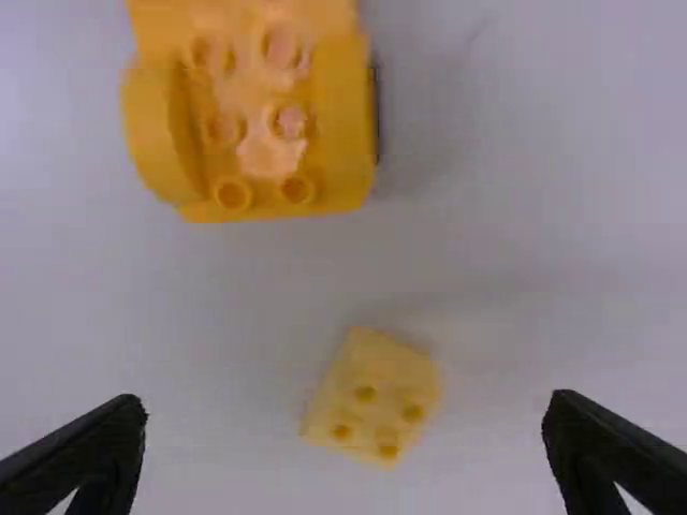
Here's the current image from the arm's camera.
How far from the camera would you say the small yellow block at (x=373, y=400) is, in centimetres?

Approx. 13.1 cm.

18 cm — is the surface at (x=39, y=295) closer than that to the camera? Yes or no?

Yes.

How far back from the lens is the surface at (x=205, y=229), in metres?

Approx. 0.130 m.

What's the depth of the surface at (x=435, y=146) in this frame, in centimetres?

Approx. 11.9 cm.

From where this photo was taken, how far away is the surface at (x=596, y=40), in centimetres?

Approx. 10.8 cm.

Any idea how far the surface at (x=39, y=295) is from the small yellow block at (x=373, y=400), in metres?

Approx. 0.117 m.

